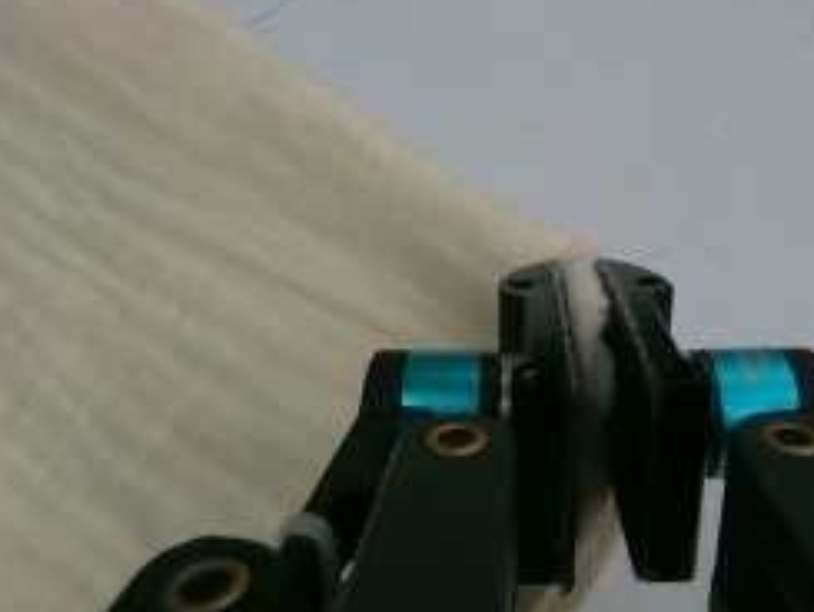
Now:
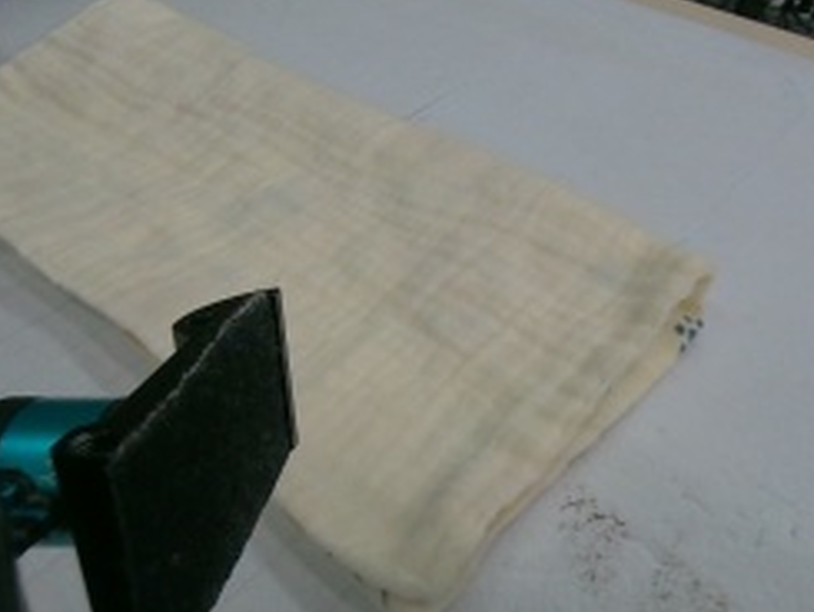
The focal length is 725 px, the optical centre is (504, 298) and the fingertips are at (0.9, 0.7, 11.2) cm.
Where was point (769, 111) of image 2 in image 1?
[777, 17]
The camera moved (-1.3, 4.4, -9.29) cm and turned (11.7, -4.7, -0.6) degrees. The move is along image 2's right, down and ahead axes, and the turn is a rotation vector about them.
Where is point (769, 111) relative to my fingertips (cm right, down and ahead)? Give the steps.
In image 1: (777, 17)
Lens distortion: small
Corrected for the turn = (777, 17) rotated by (-11.7, 4.7, 0.6) degrees = (832, 173)
Parallax in x = 832 − 769 = 63 px
Pixels from centre = 832 − 504 = 328 px
Depth = (focal length × move right − pixels from centre × move ahead) ÷ parallax = (725 × (-1.3) − 328 × (-9.29)) ÷ 63 = (-942.5 − (-3047.12)) ÷ 63 = 2104.62 ÷ 63 = 33.4 cm
Right of the camera = (x − centre x) × depth ÷ focal length = (769 − 504) × 33.4 ÷ 725 = 12.2 cm
Down from the camera = (y − centre y) × depth ÷ focal length = (111 − 298) × 33.4 ÷ 725 = -8.6 cm
Offset = (right, down, depth) − fingertips = (12.2, -8.6, 33.4) − (0.9, 0.7, 11.2) = (11.3, -9.3, 22.2) cm
Between the fingers? no
